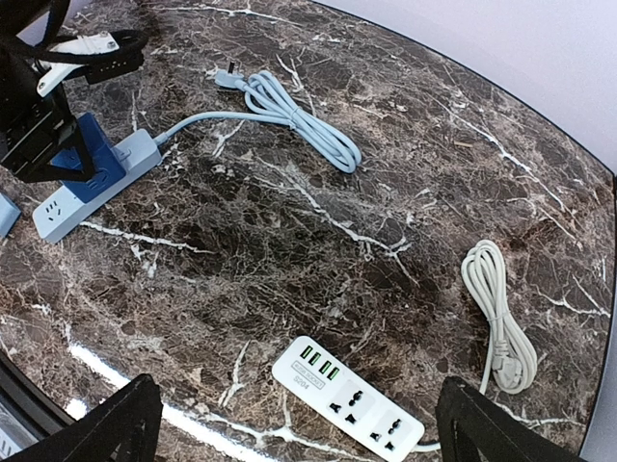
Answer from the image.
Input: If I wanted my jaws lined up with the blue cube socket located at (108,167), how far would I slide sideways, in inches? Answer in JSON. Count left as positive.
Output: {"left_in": 7.7}
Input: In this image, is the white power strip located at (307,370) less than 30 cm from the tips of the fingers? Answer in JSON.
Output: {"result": true}
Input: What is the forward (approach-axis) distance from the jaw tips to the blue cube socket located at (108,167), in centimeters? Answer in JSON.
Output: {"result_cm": 22.9}
